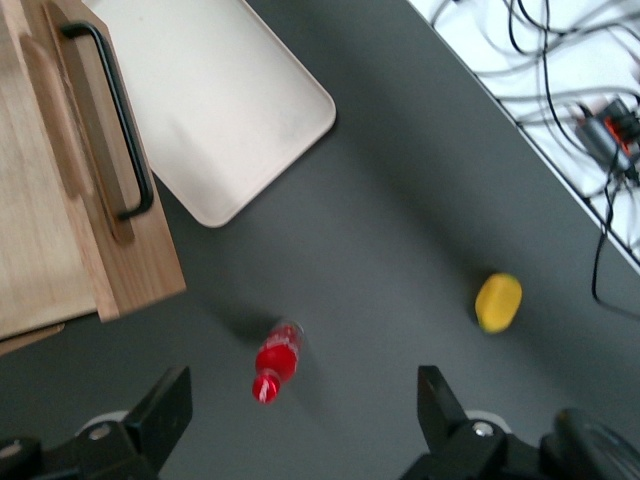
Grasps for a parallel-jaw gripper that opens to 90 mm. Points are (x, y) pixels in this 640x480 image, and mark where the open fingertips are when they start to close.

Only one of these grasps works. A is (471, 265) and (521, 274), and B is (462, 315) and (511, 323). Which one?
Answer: B

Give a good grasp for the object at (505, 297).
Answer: [[469, 284], [521, 307]]

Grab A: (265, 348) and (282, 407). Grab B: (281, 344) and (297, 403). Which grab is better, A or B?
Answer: A

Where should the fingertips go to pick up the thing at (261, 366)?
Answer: [[249, 364], [291, 382]]

